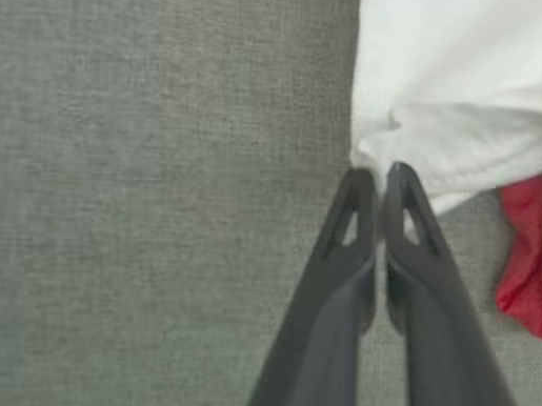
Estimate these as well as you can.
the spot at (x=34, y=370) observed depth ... 0.137 meters.
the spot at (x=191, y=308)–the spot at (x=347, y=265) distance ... 0.074 meters.
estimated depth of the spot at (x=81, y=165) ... 0.135 meters.
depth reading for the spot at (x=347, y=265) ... 0.078 meters.
